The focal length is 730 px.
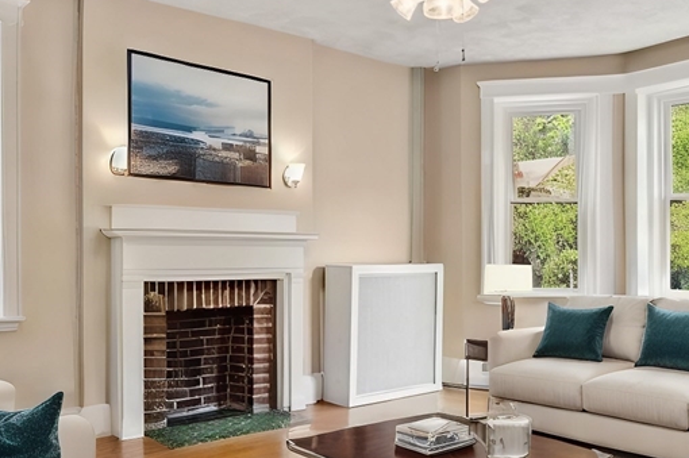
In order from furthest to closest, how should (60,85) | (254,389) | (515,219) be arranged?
(515,219)
(254,389)
(60,85)

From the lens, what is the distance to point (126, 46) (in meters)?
4.62

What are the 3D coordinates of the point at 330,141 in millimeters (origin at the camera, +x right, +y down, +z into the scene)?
(-121, -705, 5883)

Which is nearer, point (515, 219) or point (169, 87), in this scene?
point (169, 87)

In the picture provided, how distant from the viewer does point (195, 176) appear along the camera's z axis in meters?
4.95

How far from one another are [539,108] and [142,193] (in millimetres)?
3436

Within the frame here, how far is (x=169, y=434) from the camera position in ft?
14.9

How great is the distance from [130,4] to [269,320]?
7.81ft

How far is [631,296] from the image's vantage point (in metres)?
5.26

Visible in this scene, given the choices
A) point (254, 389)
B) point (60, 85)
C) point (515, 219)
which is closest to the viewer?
point (60, 85)

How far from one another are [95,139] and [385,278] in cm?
242

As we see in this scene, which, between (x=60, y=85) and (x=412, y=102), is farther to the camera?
(x=412, y=102)

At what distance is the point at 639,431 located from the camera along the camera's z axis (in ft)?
13.1

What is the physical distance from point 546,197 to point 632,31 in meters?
1.48

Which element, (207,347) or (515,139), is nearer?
(207,347)

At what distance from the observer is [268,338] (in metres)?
5.37

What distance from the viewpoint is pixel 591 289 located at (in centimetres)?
598

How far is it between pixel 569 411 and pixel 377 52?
3.17 m

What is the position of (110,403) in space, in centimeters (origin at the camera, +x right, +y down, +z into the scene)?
(-148, 110, 452)

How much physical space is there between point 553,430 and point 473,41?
2.92 m

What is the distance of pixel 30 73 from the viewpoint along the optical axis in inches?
168

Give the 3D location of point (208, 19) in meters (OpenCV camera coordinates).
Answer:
(-0.94, -1.44, 5.01)

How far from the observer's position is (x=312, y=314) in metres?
5.74
